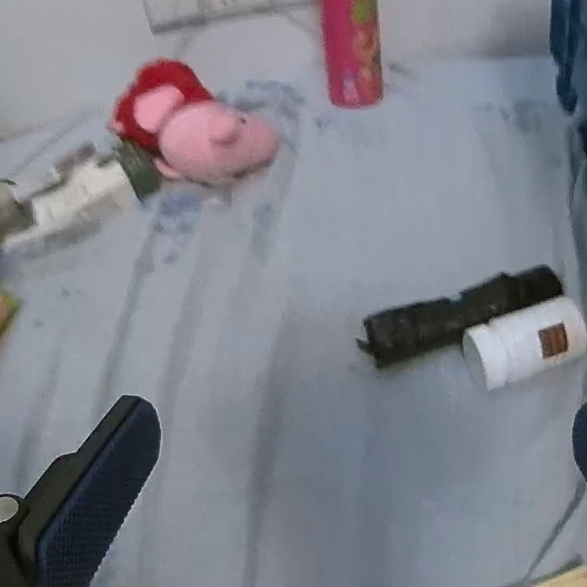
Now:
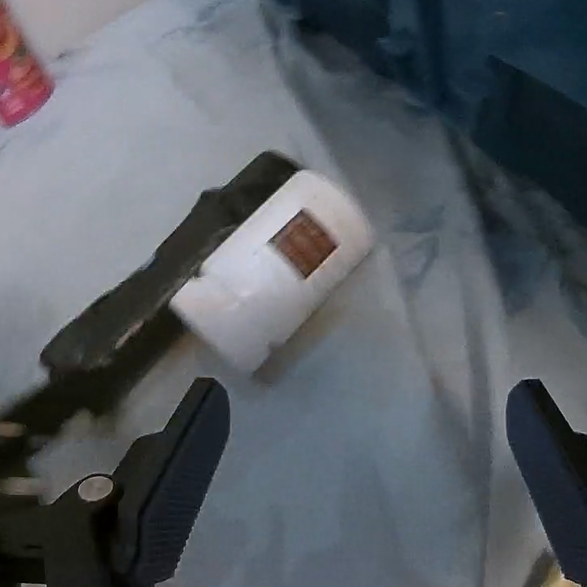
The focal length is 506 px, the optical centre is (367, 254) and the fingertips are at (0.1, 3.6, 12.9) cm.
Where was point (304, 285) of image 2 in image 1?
[542, 361]
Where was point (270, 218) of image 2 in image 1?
[542, 317]
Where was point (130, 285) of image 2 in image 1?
[438, 305]
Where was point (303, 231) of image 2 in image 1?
[556, 333]
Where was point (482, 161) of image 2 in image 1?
out of view
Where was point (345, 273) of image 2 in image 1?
[562, 364]
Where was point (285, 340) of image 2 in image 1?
[515, 381]
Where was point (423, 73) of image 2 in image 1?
out of view
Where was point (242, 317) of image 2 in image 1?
[505, 360]
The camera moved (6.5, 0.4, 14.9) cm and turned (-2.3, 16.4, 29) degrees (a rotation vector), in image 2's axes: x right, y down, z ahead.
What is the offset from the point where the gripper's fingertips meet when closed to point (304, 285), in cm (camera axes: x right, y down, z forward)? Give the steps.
Same point in image 1: (542, 361)
Lens distortion: too large to triangulate
Estimated depth ≈ 18.9 cm
Right of the camera = (x - centre x) × depth / focal length = (304 - 367) × 18.9 / 506 = -2.4 cm
Down from the camera = (y - centre y) × depth / focal length = (285 - 254) × 18.9 / 506 = 1.2 cm
From the fingertips = (right, down, depth) - fingertips = (-2.4, 1.2, 18.9) - (0.1, 3.6, 12.9) = (-2.5, -2.4, 6.0) cm
Would the fingertips close on that exact spot? no
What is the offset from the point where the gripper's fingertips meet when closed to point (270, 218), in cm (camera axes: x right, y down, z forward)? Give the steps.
Same point in image 1: (542, 317)
Lens distortion: too large to triangulate
Estimated depth ≈ 19.2 cm
Right of the camera = (x - centre x) × depth / focal length = (270 - 367) × 19.2 / 506 = -3.7 cm
Down from the camera = (y - centre y) × depth / focal length = (218 - 254) × 19.2 / 506 = -1.4 cm
From the fingertips = (right, down, depth) - fingertips = (-3.7, -1.4, 19.2) - (0.1, 3.6, 12.9) = (-3.8, -5.0, 6.3) cm
Would the fingertips close on that exact spot? no
